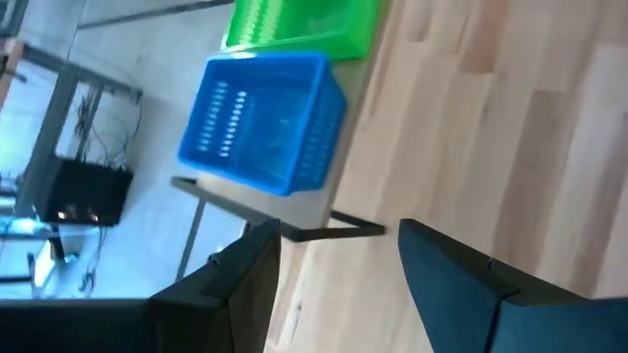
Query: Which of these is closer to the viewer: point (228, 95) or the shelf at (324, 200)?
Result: The shelf at (324, 200)
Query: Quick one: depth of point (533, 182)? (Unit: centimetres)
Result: About 32.1 centimetres
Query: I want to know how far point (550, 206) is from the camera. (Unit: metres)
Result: About 0.310 metres
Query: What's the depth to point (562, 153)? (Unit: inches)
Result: About 12.3 inches
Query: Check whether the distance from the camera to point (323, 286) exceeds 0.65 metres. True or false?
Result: False
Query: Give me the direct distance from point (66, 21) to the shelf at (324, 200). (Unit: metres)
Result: About 5.100 metres
